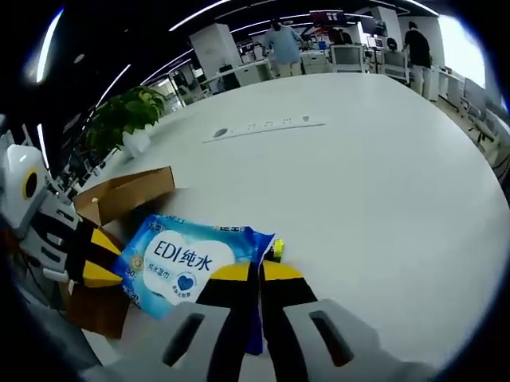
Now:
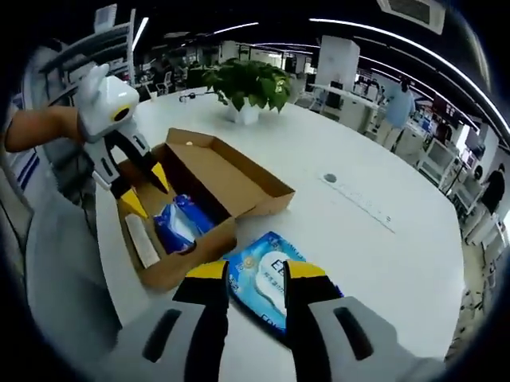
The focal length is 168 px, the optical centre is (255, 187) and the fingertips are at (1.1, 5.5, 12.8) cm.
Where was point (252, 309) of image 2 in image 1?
[155, 315]
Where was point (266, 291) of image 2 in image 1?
[153, 286]
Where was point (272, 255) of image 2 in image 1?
[156, 239]
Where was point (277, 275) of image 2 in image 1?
[162, 261]
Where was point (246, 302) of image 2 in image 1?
[148, 309]
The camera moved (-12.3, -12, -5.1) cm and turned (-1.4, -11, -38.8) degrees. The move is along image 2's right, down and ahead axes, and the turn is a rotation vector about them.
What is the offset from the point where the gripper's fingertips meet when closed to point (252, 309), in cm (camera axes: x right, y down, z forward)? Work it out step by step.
Match in image 1: (155, 315)
Lens distortion: too large to triangulate
Depth ≈ 17.4 cm
Right of the camera ≈ -0.5 cm
Down from the camera ≈ 15.7 cm
From the fingertips = (right, down, depth) - fingertips = (-0.5, 15.7, 17.4) - (1.1, 5.5, 12.8) = (-1.6, 10.2, 4.6) cm
Between the fingers? no
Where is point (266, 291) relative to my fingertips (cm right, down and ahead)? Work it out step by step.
Match in image 1: (153, 286)
Lens distortion: too large to triangulate
Depth ≈ 19.0 cm
Right of the camera ≈ 1.4 cm
Down from the camera ≈ 13.6 cm
From the fingertips = (right, down, depth) - fingertips = (1.4, 13.6, 19.0) - (1.1, 5.5, 12.8) = (0.3, 8.1, 6.2) cm
Between the fingers? no
